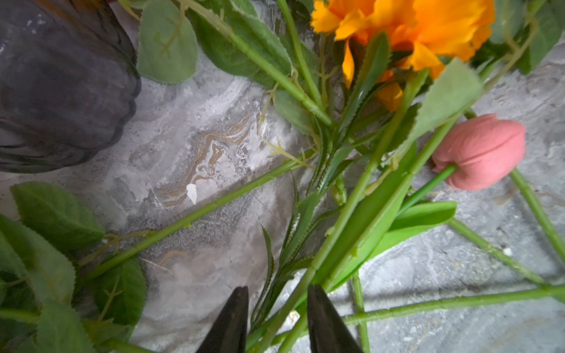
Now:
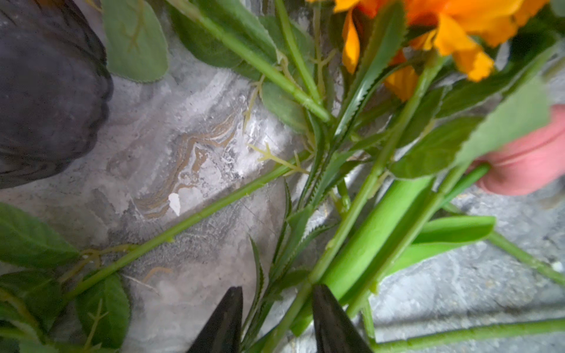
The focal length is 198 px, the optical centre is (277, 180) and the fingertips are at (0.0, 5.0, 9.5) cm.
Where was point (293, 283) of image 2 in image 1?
[299, 267]
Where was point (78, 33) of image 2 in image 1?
[112, 35]
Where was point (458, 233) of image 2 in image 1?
[429, 217]
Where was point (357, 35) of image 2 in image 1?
[353, 58]
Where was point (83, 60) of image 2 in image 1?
[116, 60]
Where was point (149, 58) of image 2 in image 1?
[177, 64]
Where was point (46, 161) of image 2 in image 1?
[75, 150]
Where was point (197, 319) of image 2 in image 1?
[209, 298]
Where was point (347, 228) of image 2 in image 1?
[346, 219]
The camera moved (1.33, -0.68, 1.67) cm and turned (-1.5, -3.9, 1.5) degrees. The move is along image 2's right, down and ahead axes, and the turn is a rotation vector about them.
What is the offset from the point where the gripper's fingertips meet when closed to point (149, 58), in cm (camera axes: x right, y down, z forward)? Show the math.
Same point in image 1: (177, 64)
Lens distortion: small
Without the rotation = (177, 64) rotated by (1.5, 3.9, -1.5) degrees = (189, 63)
Parallax in x = 189 - 149 = 40 px
Pixels from centre = 189 - 277 = -88 px
Depth = (focal length · move right - pixels from centre · move ahead) / parallax = (198 · 1.33 - (-88) · 1.67) / 40 = (263.34 - (-146.96)) / 40 = 410.3 / 40 = 10.3 cm
Right of the camera ≈ -6.7 cm
Down from the camera ≈ -6.0 cm
From the fingertips = (right, down, depth) - fingertips = (-6.7, -6.0, 10.3) - (0.0, 5.0, 9.5) = (-6.7, -11.0, 0.8) cm
Would closing now pinch that exact spot? no
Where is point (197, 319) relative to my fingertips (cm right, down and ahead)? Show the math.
Same point in image 1: (209, 298)
Lens distortion: small
Without the rotation = (209, 298) rotated by (1.5, 3.9, -1.5) degrees = (228, 290)
Parallax in x = 228 - 197 = 31 px
Pixels from centre = 228 - 277 = -49 px
Depth = (focal length · move right - pixels from centre · move ahead) / parallax = (198 · 1.33 - (-49) · 1.67) / 31 = (263.34 - (-81.83)) / 31 = 345.17 / 31 = 11.1 cm
Right of the camera ≈ -4.5 cm
Down from the camera ≈ 7.3 cm
From the fingertips = (right, down, depth) - fingertips = (-4.5, 7.3, 11.1) - (0.0, 5.0, 9.5) = (-4.5, 2.3, 1.6) cm
Would closing now pinch that exact spot? no
